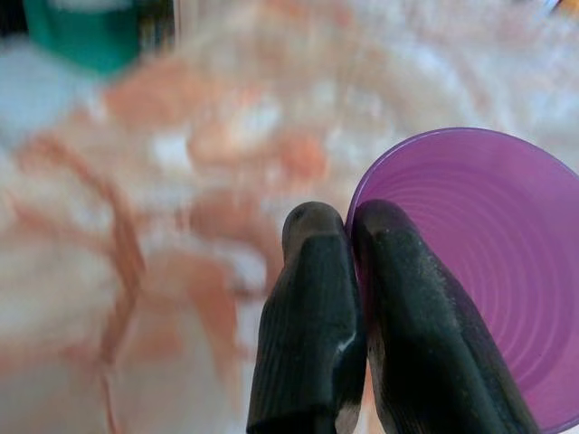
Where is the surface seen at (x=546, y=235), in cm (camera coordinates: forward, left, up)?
(11.9, -8.5, -0.7)

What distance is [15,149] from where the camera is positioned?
0.22 meters

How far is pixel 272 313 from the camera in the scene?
0.06m

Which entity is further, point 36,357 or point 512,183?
point 36,357

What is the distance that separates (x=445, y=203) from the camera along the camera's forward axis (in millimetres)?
130

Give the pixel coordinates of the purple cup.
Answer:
(469, 280)

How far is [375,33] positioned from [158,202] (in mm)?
363

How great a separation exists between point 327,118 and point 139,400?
245 mm

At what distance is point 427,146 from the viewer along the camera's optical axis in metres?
0.12

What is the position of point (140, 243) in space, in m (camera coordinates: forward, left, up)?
(0.202, 0.084, -0.016)

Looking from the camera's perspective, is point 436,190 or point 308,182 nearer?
point 436,190

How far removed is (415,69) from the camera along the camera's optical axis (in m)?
0.41

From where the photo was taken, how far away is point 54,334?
165 millimetres

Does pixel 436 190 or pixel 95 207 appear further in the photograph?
pixel 95 207

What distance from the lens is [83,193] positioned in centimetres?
21.4

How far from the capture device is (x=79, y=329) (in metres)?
0.17

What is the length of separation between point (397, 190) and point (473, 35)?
20.27 inches

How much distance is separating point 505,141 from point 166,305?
0.542 feet
